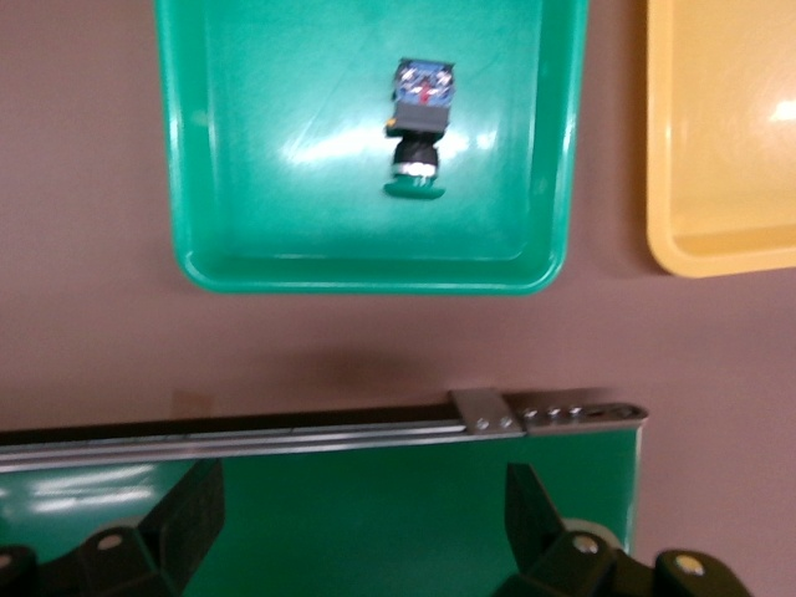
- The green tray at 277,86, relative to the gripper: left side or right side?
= left
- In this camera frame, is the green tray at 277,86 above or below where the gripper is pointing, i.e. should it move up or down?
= up
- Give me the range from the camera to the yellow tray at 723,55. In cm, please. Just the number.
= 31.4
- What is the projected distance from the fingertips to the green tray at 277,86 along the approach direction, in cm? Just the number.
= 16.5
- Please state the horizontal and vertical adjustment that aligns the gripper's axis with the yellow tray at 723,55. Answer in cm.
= 22.5 to the right and 20.3 up
